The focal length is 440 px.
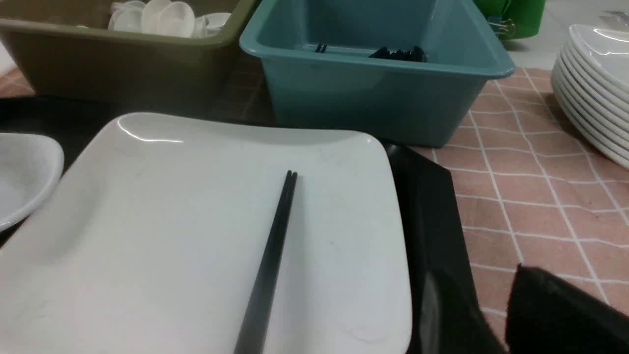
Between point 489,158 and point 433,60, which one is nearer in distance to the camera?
point 489,158

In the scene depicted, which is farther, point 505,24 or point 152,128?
point 505,24

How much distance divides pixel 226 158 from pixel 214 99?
9.9cm

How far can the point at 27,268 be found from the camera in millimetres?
269

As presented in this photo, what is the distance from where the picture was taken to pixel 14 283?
25.7 centimetres

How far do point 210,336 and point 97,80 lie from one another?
10.99 inches

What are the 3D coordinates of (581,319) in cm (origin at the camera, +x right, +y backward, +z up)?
(4.8, -8.4, -2.5)

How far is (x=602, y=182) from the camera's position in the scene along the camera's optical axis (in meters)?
0.41

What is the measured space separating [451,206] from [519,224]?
75 mm

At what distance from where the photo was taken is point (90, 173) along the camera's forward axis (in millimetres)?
343

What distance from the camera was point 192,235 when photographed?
0.31 metres

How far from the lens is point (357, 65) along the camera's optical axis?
0.35 meters

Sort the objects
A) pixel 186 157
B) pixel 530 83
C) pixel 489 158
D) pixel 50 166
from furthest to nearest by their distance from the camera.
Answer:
pixel 530 83, pixel 489 158, pixel 186 157, pixel 50 166

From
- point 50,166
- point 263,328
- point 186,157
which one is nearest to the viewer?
point 263,328

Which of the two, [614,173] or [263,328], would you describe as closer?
[263,328]

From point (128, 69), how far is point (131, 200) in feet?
0.43

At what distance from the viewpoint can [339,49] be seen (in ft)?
2.02

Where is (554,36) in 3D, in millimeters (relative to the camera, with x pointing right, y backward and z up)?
(374, -726, 242)

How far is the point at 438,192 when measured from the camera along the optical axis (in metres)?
0.34

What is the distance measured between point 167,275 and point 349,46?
0.44 metres

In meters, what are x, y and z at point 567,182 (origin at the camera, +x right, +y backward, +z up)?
(0.223, -0.408, 0.003)

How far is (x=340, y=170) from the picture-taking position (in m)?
0.38

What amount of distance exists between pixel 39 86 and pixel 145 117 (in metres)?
0.13
